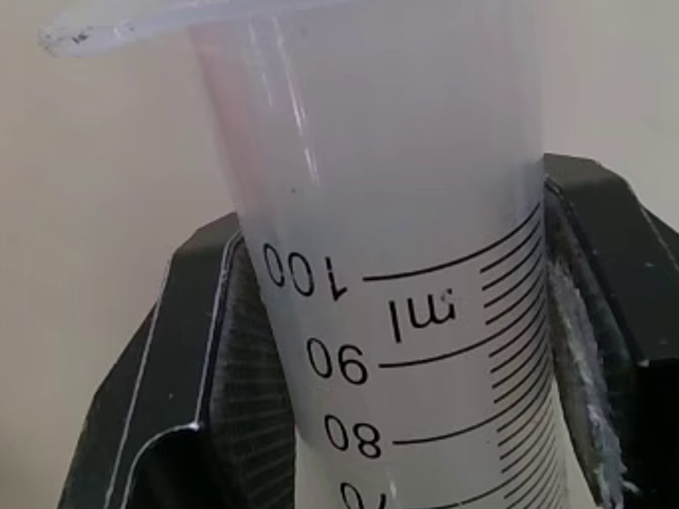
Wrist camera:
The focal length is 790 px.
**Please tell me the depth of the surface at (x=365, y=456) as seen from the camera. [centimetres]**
8.3

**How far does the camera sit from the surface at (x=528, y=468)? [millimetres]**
86

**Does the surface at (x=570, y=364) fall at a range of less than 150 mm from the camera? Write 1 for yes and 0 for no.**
1

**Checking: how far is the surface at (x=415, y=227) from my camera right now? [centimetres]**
7.0

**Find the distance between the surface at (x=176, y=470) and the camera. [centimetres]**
6.3

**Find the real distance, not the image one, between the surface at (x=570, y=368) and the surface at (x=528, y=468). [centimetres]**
1.3

